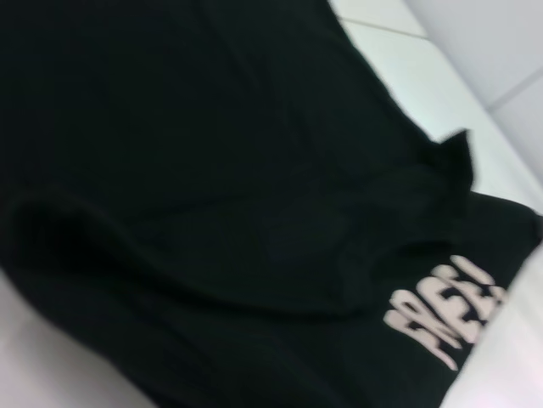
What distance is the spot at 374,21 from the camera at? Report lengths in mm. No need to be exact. around 762 mm
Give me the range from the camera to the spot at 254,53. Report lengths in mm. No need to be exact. around 459 mm
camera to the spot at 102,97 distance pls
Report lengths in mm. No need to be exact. around 307 mm
